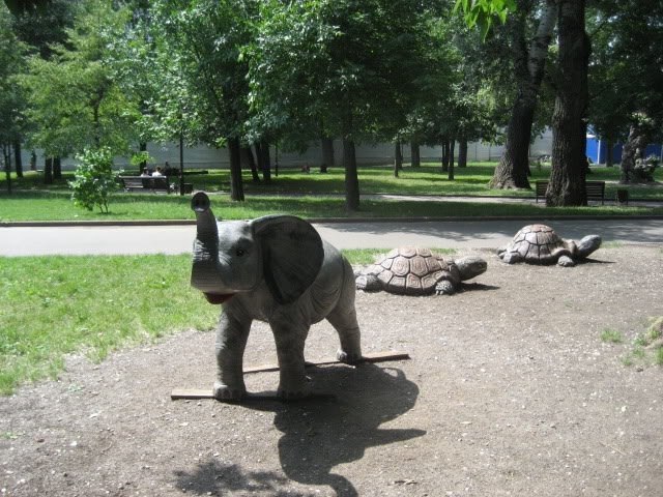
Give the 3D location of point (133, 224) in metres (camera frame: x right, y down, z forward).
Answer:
(-5.07, -0.62, 17.78)

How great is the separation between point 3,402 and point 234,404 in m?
1.96

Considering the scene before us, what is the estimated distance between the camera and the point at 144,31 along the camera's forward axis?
27.2m

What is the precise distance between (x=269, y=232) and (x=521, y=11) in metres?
21.2

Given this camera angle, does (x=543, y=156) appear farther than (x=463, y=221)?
Yes

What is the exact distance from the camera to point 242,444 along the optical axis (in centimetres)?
497

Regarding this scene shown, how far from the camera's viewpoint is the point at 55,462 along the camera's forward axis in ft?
15.5

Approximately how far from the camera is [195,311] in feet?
28.5

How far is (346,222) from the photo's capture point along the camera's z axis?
18.7m

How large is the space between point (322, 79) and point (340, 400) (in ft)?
46.1

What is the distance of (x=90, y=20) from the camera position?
103 feet

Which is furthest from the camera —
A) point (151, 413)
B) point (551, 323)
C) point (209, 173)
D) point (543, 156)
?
point (543, 156)

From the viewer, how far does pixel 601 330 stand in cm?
774

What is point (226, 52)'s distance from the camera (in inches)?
836

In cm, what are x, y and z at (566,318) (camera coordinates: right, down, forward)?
(280, 83, 829)

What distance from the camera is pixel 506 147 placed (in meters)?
30.7

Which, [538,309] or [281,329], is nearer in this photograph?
[281,329]

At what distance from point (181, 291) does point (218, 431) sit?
4741 millimetres

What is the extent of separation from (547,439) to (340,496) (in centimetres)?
166

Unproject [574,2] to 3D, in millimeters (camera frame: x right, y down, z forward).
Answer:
(7097, -7188, 20328)

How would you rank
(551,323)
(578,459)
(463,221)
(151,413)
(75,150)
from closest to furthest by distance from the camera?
(578,459)
(151,413)
(551,323)
(463,221)
(75,150)

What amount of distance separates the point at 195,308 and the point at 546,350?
14.2ft

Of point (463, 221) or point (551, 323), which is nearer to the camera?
point (551, 323)
